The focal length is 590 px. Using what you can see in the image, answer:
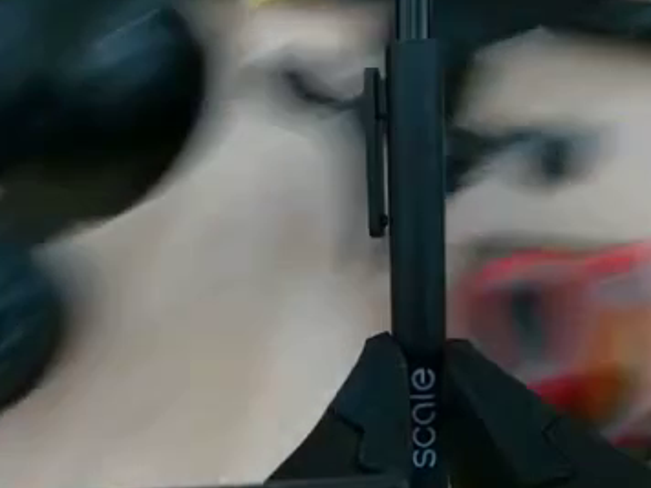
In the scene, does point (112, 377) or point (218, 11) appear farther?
point (218, 11)

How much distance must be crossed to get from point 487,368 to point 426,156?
37 millimetres

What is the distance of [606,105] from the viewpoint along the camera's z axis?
1.402 feet

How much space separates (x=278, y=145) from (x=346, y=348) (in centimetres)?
16.0

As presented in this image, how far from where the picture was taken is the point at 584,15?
1.553ft

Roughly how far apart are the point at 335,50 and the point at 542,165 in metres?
0.210

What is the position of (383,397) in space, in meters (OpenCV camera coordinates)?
(0.008, 0.021, 0.080)

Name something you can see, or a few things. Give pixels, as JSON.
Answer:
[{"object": "scissors", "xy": [576, 324]}]

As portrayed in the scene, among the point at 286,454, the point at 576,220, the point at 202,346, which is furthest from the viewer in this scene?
the point at 576,220

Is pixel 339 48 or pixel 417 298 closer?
pixel 417 298

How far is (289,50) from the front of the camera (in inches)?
18.58

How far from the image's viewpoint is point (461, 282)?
0.343 metres

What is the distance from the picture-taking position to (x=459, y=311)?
0.331m

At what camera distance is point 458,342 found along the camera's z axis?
102mm

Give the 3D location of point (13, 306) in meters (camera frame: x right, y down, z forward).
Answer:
(-0.159, 0.032, 0.314)

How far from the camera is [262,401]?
309mm

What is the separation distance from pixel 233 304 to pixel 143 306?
5.1 cm

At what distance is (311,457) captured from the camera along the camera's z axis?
0.213ft
